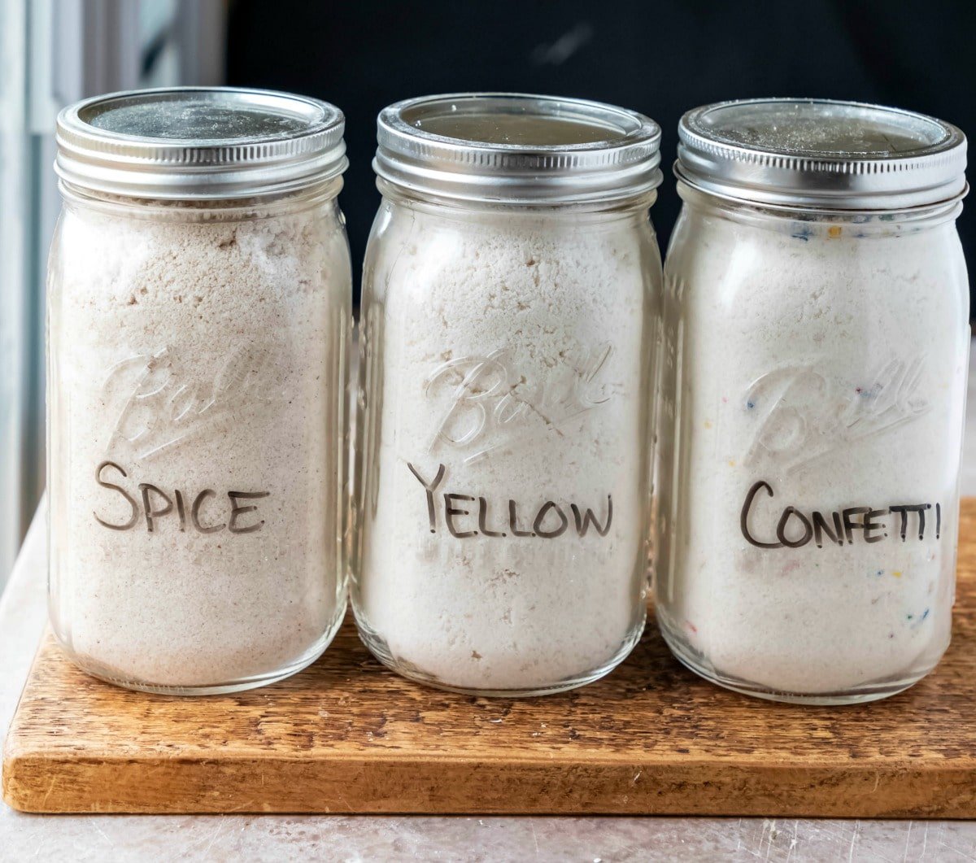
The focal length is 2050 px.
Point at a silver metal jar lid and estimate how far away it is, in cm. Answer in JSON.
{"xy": [198, 142], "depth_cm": 61.0}
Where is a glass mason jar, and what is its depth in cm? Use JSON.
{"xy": [199, 386], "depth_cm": 62.5}
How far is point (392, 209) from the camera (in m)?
0.654
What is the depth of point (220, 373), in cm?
62.5
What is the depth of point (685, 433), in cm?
66.7
